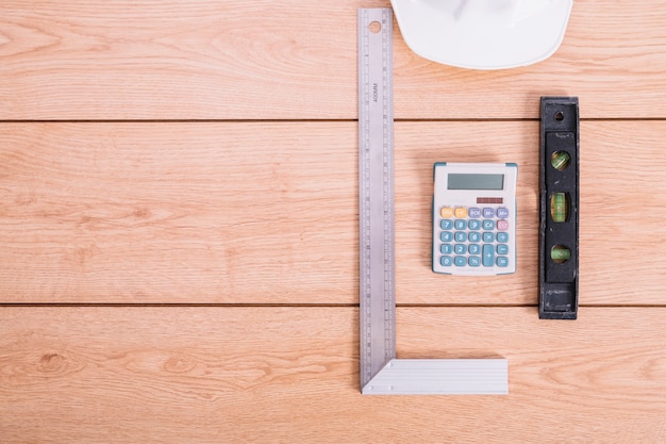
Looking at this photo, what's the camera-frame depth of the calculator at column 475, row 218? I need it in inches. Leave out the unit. 29.6
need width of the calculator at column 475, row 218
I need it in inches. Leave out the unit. 3.4
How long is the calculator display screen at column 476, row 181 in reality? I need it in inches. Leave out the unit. 2.3
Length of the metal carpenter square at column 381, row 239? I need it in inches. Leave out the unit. 16.1
